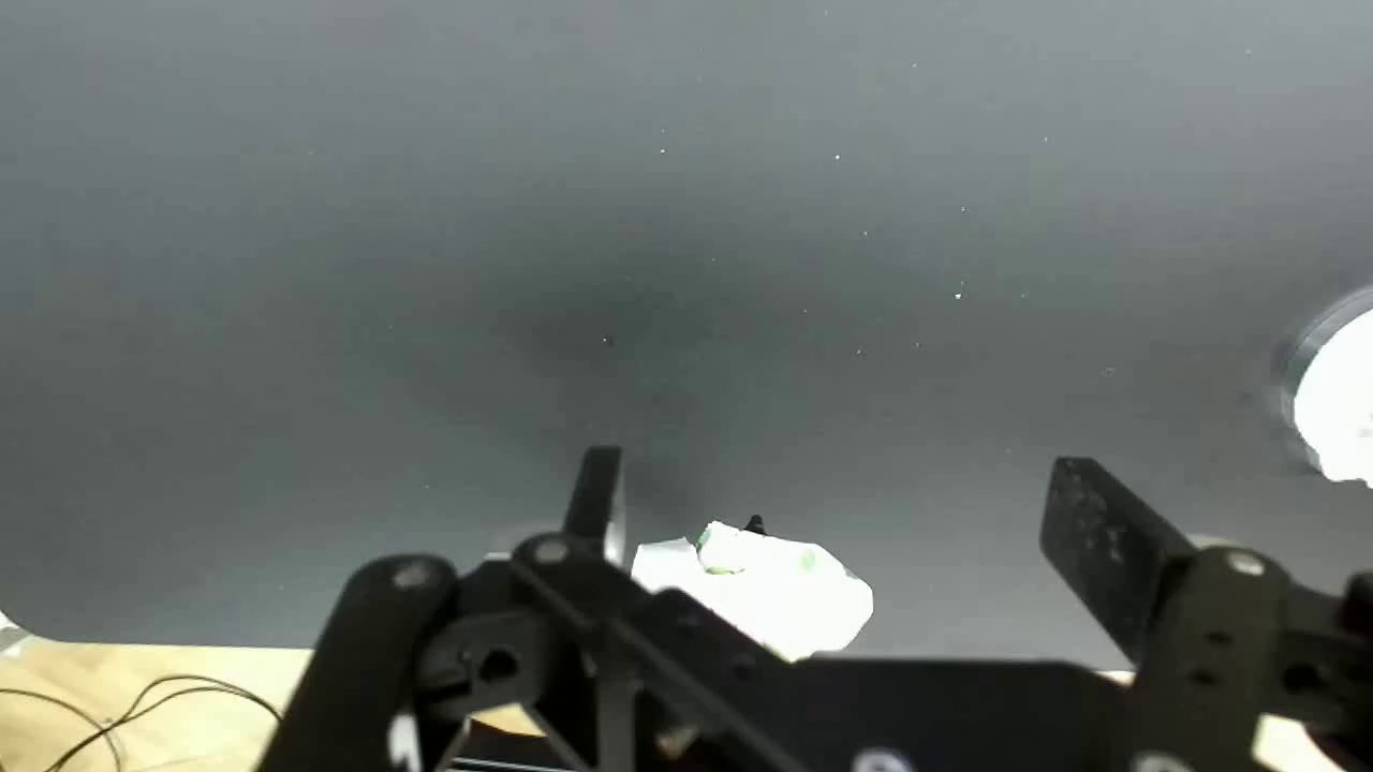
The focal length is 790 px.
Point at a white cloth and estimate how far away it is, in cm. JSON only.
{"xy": [765, 580], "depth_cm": 41.1}
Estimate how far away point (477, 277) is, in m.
0.58
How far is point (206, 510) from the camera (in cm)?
66.5
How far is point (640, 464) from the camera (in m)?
0.66
